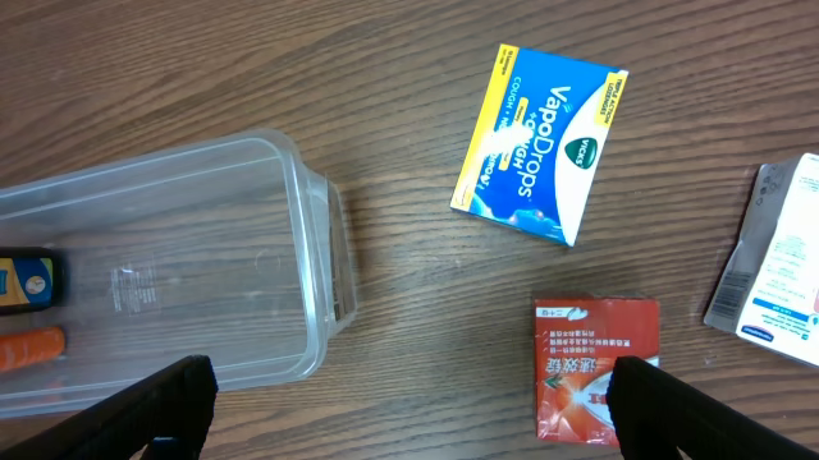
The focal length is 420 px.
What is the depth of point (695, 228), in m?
0.27
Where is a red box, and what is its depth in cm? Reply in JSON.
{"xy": [590, 330], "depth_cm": 24.9}
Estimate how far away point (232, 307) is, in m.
0.33
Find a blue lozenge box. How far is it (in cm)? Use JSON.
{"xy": [553, 93], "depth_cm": 26.0}
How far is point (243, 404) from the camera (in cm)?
32.1
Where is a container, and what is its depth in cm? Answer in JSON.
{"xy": [195, 230], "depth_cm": 33.6}
